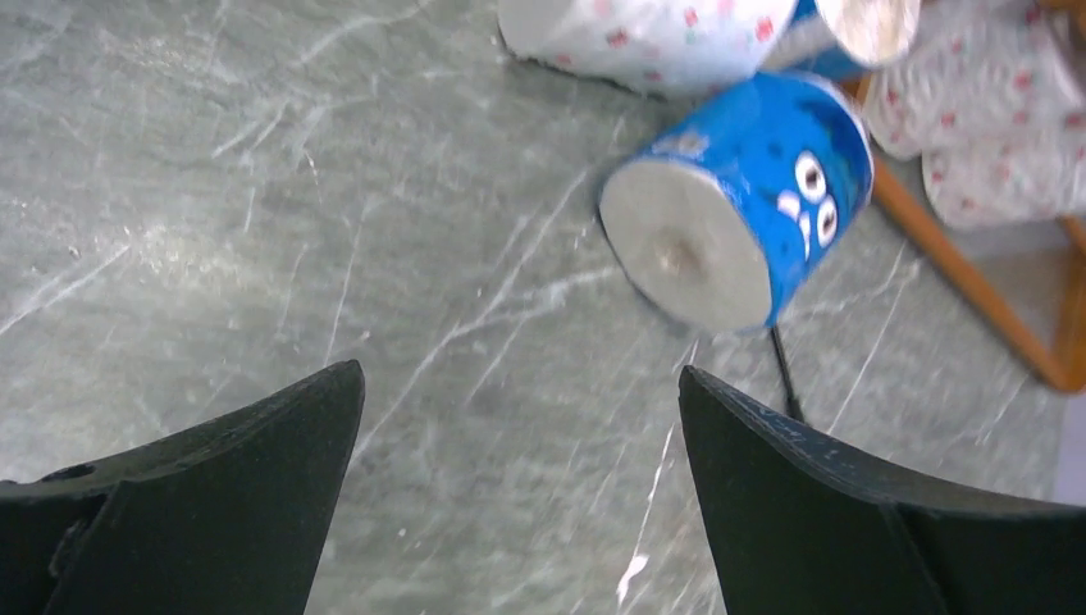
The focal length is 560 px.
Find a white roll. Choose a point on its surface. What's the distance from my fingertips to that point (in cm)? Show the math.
Where the fingertips would meet: at (518, 376), depth ≈ 14.9 cm
White roll: at (669, 48), depth ≈ 26.2 cm
Ahead = object depth - fingertip depth = 26.2 - 14.9 = 11.3 cm
Right of the fingertips ≈ 6.7 cm
Down from the fingertips ≈ -14.3 cm
Straight-line distance = √(ahead² + right² + down²) = √(11.3² + 6.7² + (-14.3)²) = 19.4 cm
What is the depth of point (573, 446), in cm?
32.1
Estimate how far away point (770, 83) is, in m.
0.281
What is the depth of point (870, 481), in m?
0.074
